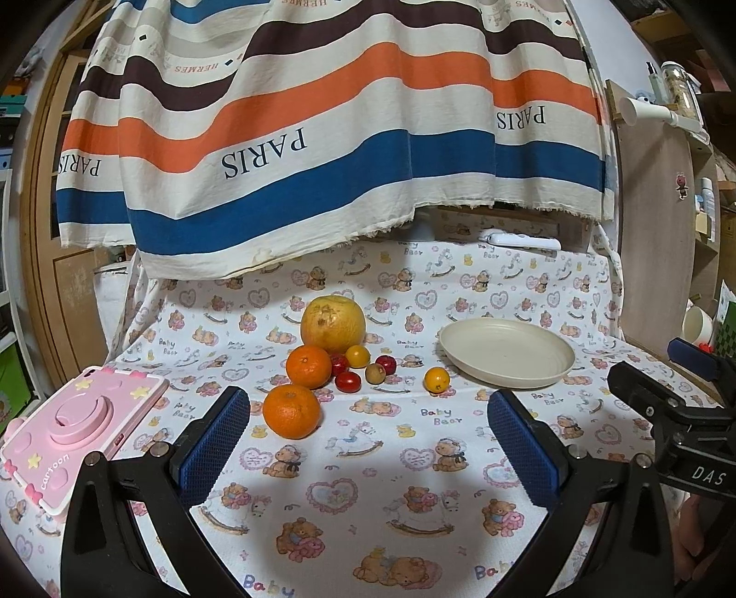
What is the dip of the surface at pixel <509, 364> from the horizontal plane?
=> 1°
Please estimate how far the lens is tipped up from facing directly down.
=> 74°
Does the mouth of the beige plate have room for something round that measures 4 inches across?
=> yes
